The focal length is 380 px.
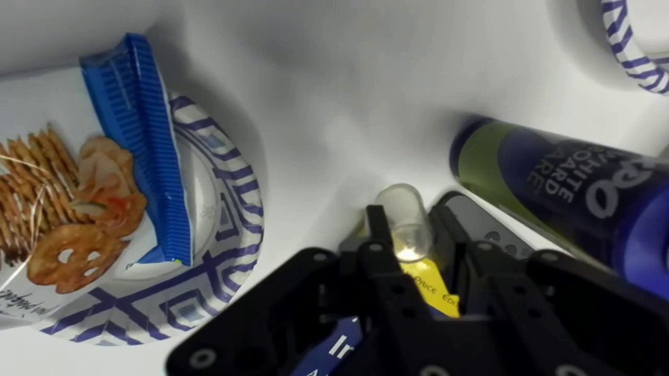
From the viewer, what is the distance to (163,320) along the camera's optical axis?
22.1cm

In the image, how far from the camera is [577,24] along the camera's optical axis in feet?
0.810

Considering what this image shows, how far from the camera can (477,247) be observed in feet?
0.418

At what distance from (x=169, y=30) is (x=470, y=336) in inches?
8.05

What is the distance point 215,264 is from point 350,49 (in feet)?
0.494

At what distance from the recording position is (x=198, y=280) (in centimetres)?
23.0

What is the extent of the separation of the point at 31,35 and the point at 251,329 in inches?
8.02

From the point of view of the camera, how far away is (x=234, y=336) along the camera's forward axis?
0.087 metres

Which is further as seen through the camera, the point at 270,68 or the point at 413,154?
the point at 413,154

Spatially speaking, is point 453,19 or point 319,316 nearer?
point 319,316

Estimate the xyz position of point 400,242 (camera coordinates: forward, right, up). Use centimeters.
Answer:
(16.7, 2.7, -2.3)

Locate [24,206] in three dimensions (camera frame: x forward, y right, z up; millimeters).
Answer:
(155, -127, -7)

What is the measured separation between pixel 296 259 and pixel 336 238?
0.145m

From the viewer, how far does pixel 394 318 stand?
0.087 meters

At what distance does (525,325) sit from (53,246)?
7.18 inches

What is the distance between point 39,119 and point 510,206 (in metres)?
0.213

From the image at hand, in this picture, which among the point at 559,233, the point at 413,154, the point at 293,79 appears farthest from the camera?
the point at 413,154

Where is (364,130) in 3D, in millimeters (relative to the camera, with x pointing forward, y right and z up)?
(242, 17, 37)

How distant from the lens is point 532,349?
7.5 cm

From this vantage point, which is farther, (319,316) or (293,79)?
(293,79)

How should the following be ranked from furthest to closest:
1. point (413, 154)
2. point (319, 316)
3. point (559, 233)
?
point (413, 154), point (559, 233), point (319, 316)

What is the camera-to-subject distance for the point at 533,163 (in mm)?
182

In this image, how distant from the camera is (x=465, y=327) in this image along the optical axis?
0.093m
